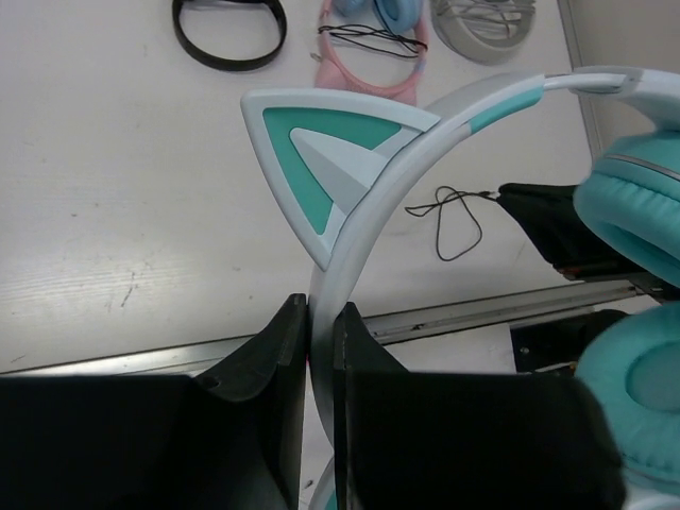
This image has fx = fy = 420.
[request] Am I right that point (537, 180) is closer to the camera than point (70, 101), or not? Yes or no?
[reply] No.
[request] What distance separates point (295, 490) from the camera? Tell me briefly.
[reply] Estimated at 7.8cm.
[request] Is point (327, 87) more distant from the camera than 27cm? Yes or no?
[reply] Yes.
